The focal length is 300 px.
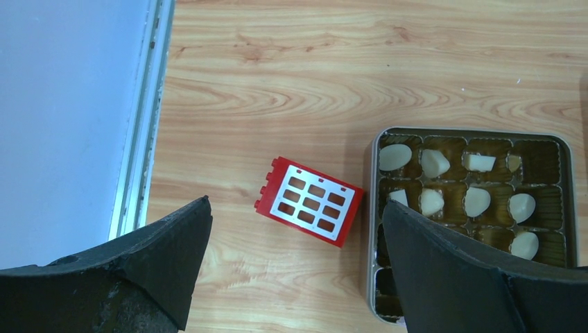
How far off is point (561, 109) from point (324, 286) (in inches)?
13.18

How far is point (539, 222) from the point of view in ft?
0.978

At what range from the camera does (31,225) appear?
29.4 centimetres

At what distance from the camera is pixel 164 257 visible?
96 millimetres

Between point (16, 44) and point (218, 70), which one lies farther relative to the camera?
point (218, 70)

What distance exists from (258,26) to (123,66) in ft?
0.633

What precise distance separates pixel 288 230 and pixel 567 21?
16.07 inches

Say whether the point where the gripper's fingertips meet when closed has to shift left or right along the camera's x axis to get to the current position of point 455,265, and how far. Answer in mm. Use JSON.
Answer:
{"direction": "right", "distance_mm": 44}

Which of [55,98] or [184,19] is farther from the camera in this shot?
[184,19]

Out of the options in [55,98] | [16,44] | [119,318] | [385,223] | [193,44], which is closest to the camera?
[119,318]

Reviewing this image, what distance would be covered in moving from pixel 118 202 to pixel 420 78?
41.2cm

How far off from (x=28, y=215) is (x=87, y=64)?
173 mm

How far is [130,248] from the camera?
0.084 meters

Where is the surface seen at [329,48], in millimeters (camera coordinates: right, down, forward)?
(37, -147, 364)

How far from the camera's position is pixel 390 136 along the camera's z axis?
0.298 metres

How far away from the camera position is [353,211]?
30.4cm

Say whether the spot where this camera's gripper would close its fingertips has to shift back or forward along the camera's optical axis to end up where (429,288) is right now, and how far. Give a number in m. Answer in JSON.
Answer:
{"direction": "back", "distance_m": 0.052}

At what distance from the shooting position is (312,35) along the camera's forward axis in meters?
0.367

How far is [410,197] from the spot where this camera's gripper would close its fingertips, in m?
0.192

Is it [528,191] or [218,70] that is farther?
[218,70]

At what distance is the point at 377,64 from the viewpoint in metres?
0.357

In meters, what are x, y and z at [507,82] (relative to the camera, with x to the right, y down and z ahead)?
(0.242, -0.101, 0.345)

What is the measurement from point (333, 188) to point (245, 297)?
156 mm

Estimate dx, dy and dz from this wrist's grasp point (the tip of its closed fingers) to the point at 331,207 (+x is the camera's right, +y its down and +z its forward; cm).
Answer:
(3.4, 2.2, 15.7)

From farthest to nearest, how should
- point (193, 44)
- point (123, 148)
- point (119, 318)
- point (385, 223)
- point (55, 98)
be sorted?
point (123, 148), point (193, 44), point (55, 98), point (385, 223), point (119, 318)

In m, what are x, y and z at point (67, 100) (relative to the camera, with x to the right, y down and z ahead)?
(-0.249, -0.074, 0.319)

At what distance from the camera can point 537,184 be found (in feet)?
0.968
